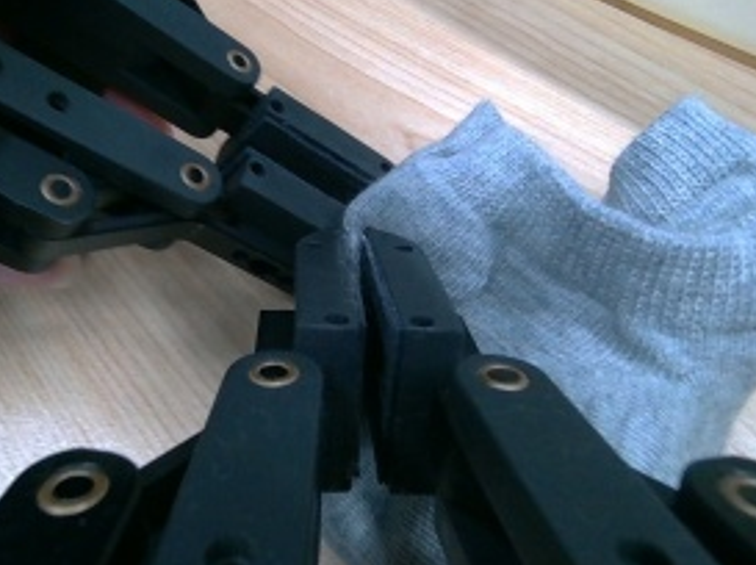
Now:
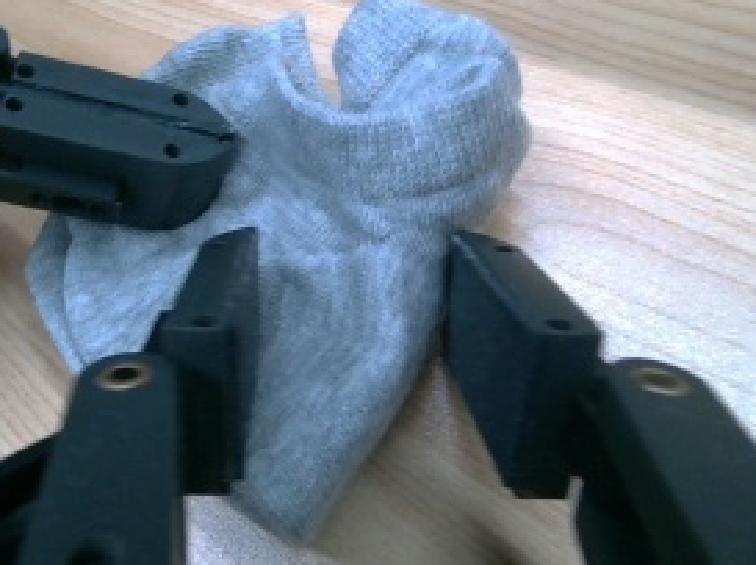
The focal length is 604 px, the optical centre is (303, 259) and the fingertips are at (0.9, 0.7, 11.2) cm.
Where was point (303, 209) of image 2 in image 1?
[556, 323]
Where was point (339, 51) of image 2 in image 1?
[633, 156]
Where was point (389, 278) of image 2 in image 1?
[688, 423]
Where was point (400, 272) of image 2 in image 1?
[695, 418]
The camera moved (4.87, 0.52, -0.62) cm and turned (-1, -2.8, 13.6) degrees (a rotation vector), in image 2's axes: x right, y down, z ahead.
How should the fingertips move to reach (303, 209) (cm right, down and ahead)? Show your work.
In image 1: (556, 323)
Lens distortion: small
Without the rotation = (556, 323) rotated by (1, 2.8, -13.6) degrees = (598, 248)
Shift in x = 598 - 303 = 295 px
Pixels from centre = 598 - 303 = 295 px
Depth = (focal length * move right - pixels from centre * move ahead) / shift = (604 * 4.87 - 295 * (-0.62)) / 295 = (2941.48 - (-182.9)) / 295 = 3124.38 / 295 = 10.6 cm
Right of the camera = (x - centre x) * depth / focal length = (303 - 303) * 10.6 / 604 = 0.0 cm
Down from the camera = (y - centre y) * depth / focal length = (209 - 259) * 10.6 / 604 = -0.9 cm
From the fingertips = (right, down, depth) - fingertips = (0.0, -0.9, 10.6) - (0.9, 0.7, 11.2) = (-0.9, -1.6, -0.6) cm
Between the fingers? maybe
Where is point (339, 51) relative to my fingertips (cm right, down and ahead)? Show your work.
In image 1: (633, 156)
Lens distortion: small
Without the rotation = (633, 156) rotated by (1, 2.8, -13.6) degrees = (637, 61)
Shift in x = 637 - 339 = 298 px
Pixels from centre = 637 - 303 = 334 px
Depth = (focal length * move right - pixels from centre * move ahead) / shift = (604 * 4.87 - 334 * (-0.62)) / 298 = (2941.48 - (-207.08)) / 298 = 3148.56 / 298 = 10.6 cm
Right of the camera = (x - centre x) * depth / focal length = (339 - 303) * 10.6 / 604 = 0.6 cm
Down from the camera = (y - centre y) * depth / focal length = (51 - 259) * 10.6 / 604 = -3.7 cm
From the fingertips = (right, down, depth) - fingertips = (0.6, -3.7, 10.6) - (0.9, 0.7, 11.2) = (-0.3, -4.4, -0.6) cm
Between the fingers? no
